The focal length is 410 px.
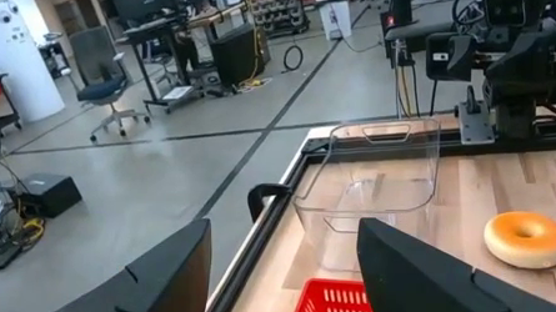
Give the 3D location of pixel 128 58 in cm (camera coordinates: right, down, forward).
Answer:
(-193.8, -126.6, 510.2)

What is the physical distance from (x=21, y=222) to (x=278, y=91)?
2.65m

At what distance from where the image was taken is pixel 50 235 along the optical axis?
8.756 ft

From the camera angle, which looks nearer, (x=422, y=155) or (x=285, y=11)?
(x=422, y=155)

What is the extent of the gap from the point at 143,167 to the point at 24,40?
10.582 ft

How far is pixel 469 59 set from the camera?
531 millimetres

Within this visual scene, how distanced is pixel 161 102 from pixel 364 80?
220.8 centimetres

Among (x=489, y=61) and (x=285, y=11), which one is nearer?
(x=489, y=61)

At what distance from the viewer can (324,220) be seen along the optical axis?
0.51 meters

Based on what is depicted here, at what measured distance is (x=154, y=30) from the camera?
4.14m

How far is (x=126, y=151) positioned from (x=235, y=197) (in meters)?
1.72

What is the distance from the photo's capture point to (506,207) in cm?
57.8

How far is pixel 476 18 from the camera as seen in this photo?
0.55 meters

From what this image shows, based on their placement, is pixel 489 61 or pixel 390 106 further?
pixel 390 106

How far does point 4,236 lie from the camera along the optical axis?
2.74 metres

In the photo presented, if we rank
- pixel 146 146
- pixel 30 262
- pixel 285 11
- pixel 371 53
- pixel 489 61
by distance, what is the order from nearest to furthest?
1. pixel 489 61
2. pixel 30 262
3. pixel 146 146
4. pixel 371 53
5. pixel 285 11

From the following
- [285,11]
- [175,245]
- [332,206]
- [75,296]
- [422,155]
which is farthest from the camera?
[285,11]

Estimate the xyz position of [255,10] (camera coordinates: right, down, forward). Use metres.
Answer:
(-0.333, -2.089, 5.821)

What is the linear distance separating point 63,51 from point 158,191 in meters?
3.96

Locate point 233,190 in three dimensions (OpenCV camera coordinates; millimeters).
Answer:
(-300, 226, 2650)

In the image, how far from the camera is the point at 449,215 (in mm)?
592

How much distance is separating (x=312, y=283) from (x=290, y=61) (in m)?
4.95

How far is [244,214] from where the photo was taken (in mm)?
2369
